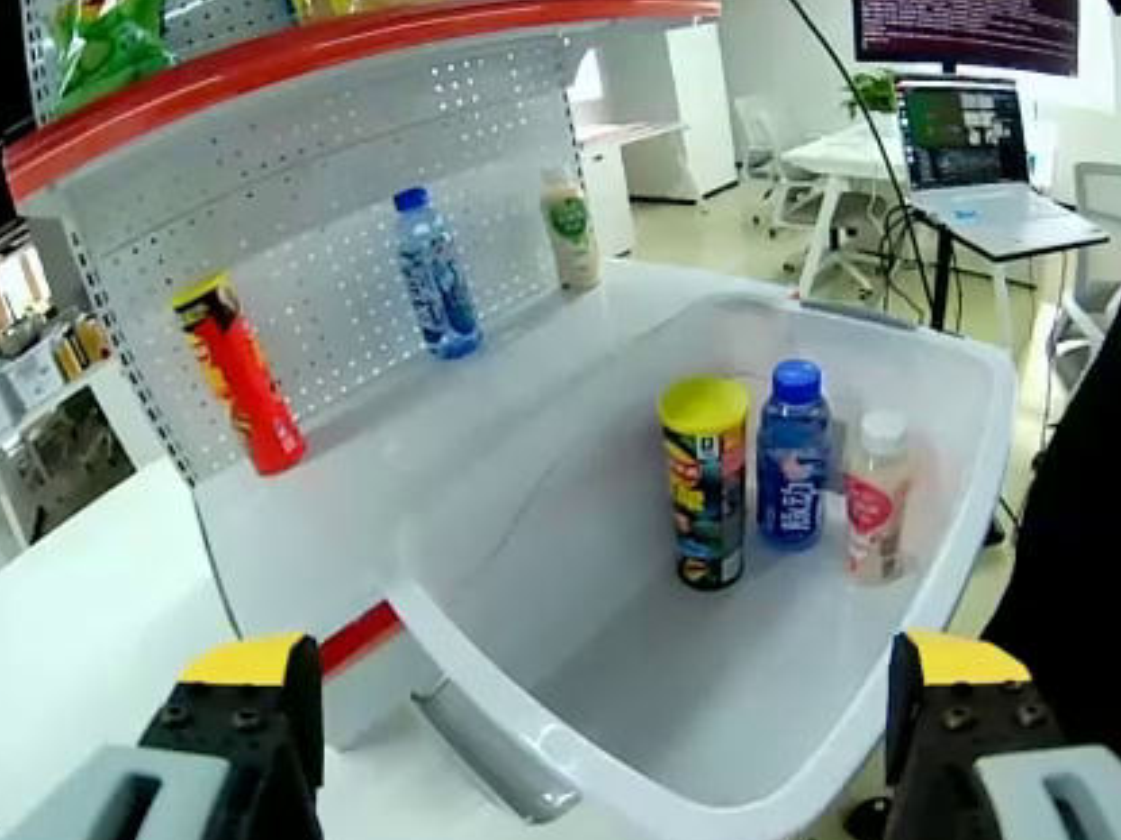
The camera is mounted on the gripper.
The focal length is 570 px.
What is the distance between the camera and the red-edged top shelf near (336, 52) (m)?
Its depth is about 0.307m.
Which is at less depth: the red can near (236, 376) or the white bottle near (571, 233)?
The red can, by the look of it.
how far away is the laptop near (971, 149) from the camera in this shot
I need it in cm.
It's 86.7cm away.
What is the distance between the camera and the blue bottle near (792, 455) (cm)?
The blue bottle near (792, 455) sits about 45.8cm away.
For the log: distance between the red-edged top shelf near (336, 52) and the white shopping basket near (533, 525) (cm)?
Roughly 37.2cm.
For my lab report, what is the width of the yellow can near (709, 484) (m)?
0.060m, roughly.
